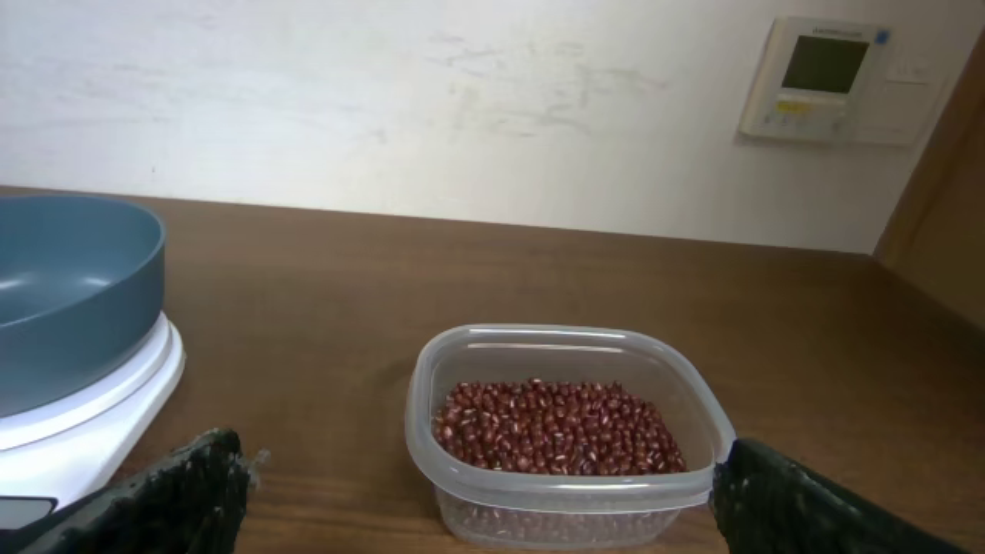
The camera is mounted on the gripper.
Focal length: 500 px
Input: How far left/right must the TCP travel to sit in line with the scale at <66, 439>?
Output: The lateral move that lines the hand up with the scale at <66, 439> is 224 mm left.
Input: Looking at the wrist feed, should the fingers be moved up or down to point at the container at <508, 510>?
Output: To be aimed dead at the container at <508, 510>, I should move in my camera view down.
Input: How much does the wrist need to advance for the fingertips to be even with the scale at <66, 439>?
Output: The forward distance from the fingertips along the gripper's pointing direction to the scale at <66, 439> is 129 mm.
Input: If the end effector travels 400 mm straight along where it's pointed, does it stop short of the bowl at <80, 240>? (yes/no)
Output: no
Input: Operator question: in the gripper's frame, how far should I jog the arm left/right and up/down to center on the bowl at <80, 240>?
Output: The alignment correction needed for the bowl at <80, 240> in the gripper's own frame is 283 mm left and 48 mm down.
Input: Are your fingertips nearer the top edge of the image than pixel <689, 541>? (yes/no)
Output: Yes.
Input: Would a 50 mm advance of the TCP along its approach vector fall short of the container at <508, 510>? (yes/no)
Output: yes
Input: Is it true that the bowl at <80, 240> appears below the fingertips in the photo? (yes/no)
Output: No.
